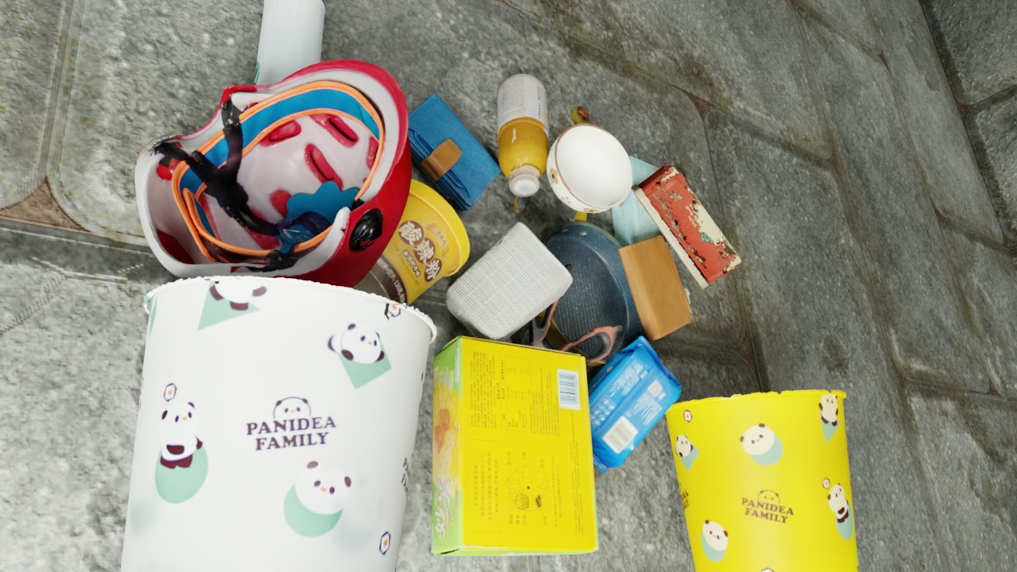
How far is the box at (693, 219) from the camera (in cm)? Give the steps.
Edges: (651, 174), (723, 276)
True span ≈ 17.3 cm
Span in the image = √((723 - 651)² + (276 - 174)²) = 125 px
Focal length ≈ 730 px
Depth = focal length · true span / span in the image = 730 · 17.3 / 125 = 101.0 cm
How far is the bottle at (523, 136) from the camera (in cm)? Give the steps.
Edges: (523, 73), (523, 198)
True span ≈ 16.3 cm
Span in the image = 198 - 73 = 125 px
Depth = focal length · true span / span in the image = 730 · 16.3 / 125 = 95.2 cm
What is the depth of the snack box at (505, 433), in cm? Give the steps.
Edges: (514, 344), (514, 555)
True span ≈ 21.8 cm
Span in the image = 555 - 344 = 211 px
Depth = focal length · true span / span in the image = 730 · 21.8 / 211 = 75.4 cm
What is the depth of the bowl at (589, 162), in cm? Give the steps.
Edges: (589, 123), (589, 213)
True span ≈ 11.4 cm
Span in the image = 213 - 123 = 90 px
Depth = focal length · true span / span in the image = 730 · 11.4 / 90 = 92.5 cm
